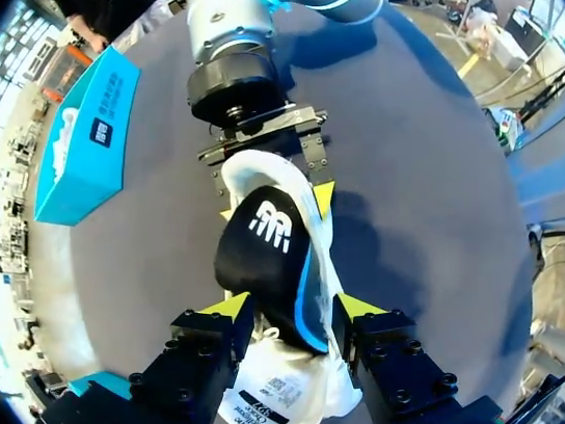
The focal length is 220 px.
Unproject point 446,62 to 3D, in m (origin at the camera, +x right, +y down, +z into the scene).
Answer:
(0.274, -0.256, 0.229)

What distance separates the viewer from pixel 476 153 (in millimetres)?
204

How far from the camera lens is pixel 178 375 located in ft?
0.159

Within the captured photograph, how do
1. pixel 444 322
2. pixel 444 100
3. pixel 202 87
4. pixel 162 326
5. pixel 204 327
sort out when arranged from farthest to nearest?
1. pixel 162 326
2. pixel 444 100
3. pixel 444 322
4. pixel 202 87
5. pixel 204 327

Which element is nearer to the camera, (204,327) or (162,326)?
(204,327)

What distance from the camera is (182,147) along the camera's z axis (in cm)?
31.7

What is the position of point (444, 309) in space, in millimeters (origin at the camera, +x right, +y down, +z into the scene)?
(192, 118, 192)

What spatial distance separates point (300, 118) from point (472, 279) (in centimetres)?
27.4

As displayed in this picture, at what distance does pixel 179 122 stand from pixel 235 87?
25.9 centimetres

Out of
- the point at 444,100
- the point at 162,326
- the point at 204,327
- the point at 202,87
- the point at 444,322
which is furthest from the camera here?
the point at 162,326

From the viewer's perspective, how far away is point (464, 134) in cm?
21.2

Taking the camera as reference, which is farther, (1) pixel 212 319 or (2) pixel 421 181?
(2) pixel 421 181

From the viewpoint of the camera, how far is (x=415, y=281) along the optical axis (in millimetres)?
208

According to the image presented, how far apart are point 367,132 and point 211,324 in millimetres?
261

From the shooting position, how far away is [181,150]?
12.45 inches

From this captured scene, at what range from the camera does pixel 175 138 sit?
1.066ft

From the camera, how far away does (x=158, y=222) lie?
0.307 meters

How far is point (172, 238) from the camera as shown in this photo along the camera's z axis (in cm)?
29.5

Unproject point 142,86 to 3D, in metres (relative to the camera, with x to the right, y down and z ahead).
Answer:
(-0.350, -0.306, 0.395)

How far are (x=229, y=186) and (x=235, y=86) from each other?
0.247 feet

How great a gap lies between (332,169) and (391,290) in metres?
0.156

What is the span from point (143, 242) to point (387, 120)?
410mm

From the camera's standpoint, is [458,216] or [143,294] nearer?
[458,216]
